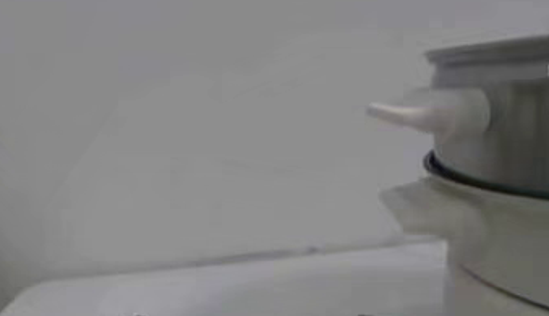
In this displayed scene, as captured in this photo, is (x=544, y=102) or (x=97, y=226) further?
(x=97, y=226)

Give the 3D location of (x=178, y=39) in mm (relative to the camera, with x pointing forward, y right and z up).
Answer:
(603, -109, 132)

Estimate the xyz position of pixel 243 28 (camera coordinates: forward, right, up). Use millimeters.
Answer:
(606, -36, 143)

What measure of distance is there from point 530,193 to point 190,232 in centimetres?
44.2

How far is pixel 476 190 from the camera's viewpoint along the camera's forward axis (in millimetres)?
293

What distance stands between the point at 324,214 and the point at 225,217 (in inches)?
4.69

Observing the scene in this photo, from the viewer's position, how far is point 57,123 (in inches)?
23.94

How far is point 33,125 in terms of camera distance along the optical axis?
60.6 centimetres

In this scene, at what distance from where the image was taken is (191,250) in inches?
25.32

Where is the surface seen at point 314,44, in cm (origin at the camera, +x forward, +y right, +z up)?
(61.5, 4.3, 12.6)

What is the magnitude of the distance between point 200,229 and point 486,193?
0.412m

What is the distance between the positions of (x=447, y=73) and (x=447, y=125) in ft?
0.147

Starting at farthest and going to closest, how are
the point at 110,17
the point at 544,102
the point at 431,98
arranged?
the point at 110,17 > the point at 431,98 > the point at 544,102

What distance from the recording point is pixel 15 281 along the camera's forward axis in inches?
24.99

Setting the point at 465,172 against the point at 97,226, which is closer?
the point at 465,172

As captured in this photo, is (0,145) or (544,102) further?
(0,145)

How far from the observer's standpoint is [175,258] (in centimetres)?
64.4

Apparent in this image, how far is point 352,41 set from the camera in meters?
0.617

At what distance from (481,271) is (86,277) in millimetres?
479

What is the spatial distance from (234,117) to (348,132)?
135 mm

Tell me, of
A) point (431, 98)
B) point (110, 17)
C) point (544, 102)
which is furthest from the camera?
point (110, 17)

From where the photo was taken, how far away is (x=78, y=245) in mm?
633

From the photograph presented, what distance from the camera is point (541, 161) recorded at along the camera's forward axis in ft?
0.858
